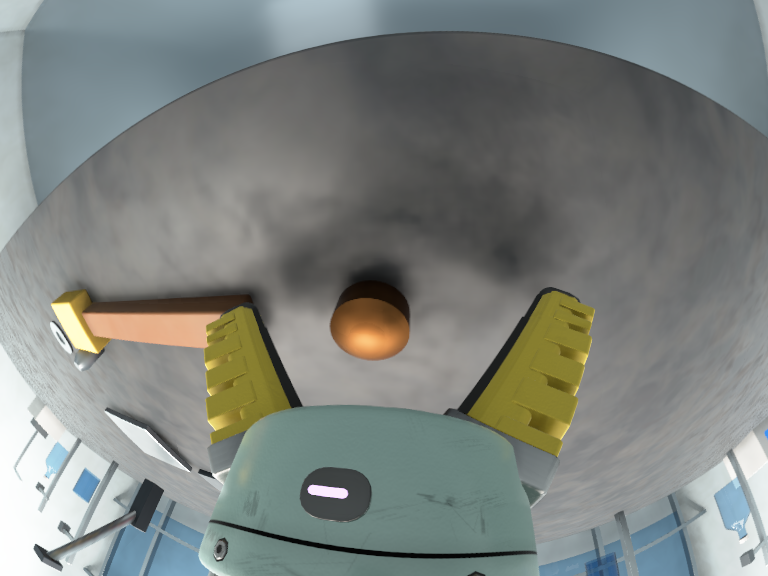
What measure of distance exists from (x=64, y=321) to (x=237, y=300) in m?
0.231

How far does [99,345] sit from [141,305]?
0.106 m

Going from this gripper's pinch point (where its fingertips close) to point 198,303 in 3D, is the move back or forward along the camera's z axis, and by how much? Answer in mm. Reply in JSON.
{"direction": "forward", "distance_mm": 20}

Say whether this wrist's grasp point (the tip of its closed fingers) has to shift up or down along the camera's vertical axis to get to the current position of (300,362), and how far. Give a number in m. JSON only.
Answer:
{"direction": "down", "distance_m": 0.029}

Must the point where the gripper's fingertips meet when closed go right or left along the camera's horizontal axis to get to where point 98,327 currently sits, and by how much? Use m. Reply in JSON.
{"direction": "left", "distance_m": 0.239}

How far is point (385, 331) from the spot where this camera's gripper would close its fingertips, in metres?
0.004

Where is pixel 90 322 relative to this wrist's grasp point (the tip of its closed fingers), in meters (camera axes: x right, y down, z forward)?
(-0.252, 0.013, 0.036)

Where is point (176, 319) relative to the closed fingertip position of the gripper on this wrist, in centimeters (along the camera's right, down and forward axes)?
(-12.1, 0.2, 1.7)

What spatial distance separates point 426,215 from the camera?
114mm

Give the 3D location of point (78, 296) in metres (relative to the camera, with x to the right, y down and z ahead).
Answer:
(-0.261, 0.007, 0.148)

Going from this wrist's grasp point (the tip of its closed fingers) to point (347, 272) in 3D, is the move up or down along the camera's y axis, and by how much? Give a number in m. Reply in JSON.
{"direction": "up", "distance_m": 0.023}

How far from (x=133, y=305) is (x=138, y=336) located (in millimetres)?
22

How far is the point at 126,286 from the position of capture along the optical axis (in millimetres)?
150

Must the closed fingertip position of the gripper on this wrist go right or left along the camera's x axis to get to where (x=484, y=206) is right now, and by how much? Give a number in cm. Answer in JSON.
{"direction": "right", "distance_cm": 3.7}

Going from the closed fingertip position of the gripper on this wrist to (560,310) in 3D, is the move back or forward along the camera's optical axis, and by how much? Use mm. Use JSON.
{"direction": "back", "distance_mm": 33}

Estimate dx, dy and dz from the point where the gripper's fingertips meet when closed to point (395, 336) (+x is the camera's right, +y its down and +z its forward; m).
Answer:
(0.001, 0.005, 0.005)

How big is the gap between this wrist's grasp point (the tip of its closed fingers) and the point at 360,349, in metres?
0.019

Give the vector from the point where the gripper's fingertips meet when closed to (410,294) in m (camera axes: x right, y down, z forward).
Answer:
(0.008, -0.013, 0.016)

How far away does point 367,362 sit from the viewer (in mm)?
159

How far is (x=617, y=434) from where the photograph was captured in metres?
0.199
